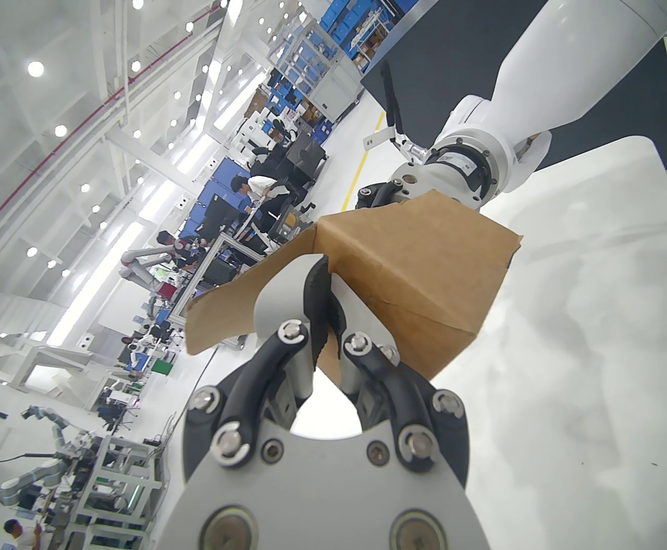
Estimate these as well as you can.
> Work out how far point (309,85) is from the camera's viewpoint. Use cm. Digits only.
494.4
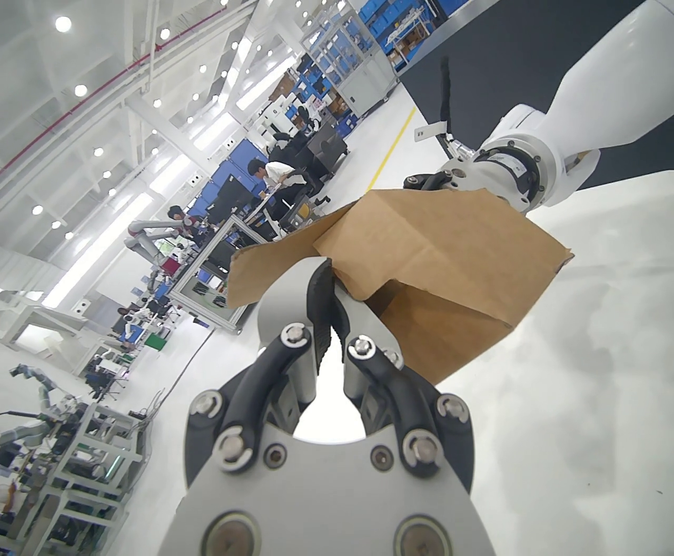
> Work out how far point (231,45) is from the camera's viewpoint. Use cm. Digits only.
675.2
